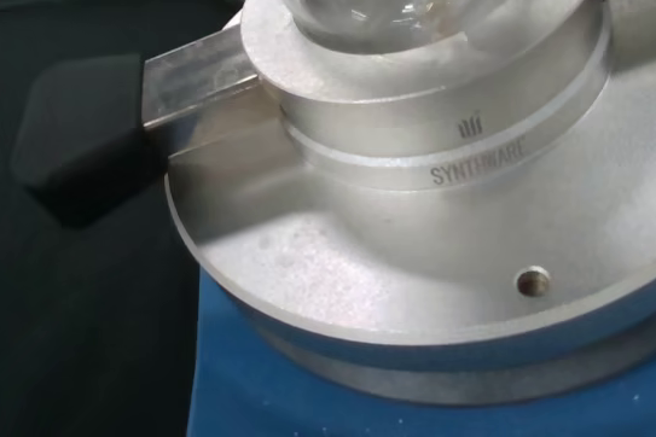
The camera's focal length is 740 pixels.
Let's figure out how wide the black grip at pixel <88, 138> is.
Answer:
3 cm
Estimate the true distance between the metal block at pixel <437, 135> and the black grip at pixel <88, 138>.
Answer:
8 cm
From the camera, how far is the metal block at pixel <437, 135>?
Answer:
14 cm
